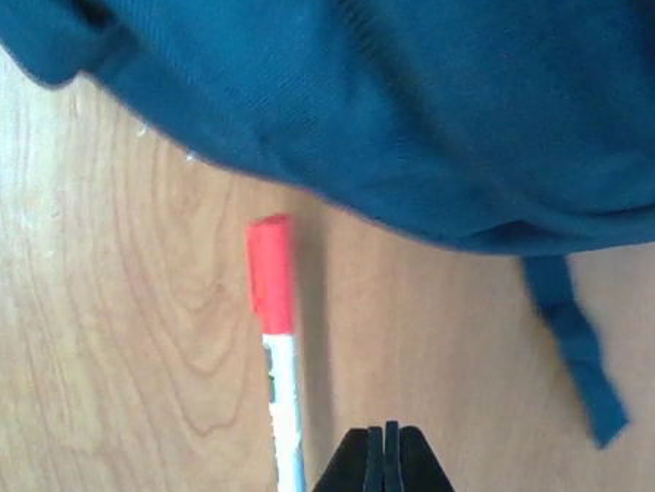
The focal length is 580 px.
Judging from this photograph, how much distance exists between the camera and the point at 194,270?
228mm

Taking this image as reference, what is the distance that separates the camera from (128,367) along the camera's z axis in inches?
9.22

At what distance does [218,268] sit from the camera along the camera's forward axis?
0.751ft

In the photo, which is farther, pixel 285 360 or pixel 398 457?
pixel 285 360

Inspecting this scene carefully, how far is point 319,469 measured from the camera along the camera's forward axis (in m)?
0.268

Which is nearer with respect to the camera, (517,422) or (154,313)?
(154,313)

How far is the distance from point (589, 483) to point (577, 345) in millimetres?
98

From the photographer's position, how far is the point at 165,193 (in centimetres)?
21.6

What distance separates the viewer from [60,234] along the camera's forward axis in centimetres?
21.4

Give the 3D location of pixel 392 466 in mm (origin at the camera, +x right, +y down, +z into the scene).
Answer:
(9, 29, 74)

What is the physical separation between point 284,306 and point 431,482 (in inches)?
6.26

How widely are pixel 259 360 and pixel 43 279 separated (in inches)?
3.44

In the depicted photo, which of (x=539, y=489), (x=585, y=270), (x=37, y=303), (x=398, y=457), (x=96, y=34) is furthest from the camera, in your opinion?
(x=539, y=489)

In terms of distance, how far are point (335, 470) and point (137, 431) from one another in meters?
0.195

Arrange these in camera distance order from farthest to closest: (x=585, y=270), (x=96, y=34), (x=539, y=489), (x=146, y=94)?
(x=539, y=489), (x=585, y=270), (x=146, y=94), (x=96, y=34)

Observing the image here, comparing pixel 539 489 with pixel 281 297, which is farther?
pixel 539 489

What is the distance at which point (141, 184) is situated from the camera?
0.701 ft

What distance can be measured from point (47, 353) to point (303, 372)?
100mm

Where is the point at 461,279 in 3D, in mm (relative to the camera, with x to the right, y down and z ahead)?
(60, 15, 252)

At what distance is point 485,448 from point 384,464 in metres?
0.233

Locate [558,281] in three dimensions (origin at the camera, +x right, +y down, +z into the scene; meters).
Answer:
(0.108, 0.016, 0.260)

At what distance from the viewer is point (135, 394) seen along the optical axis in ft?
0.782

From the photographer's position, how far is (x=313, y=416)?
0.848ft
